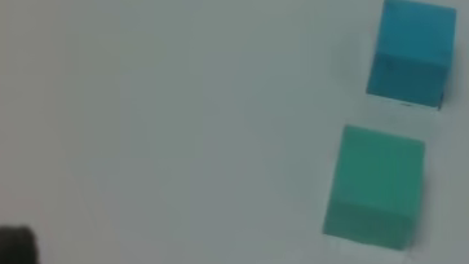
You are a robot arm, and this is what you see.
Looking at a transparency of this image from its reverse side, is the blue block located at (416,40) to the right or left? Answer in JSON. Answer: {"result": "left"}
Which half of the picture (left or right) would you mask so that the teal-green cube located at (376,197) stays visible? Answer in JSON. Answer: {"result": "left"}
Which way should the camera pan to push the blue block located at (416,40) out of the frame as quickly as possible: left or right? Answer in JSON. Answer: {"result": "left"}
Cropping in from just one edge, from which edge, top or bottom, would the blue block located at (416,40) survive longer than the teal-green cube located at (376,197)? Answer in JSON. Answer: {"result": "bottom"}
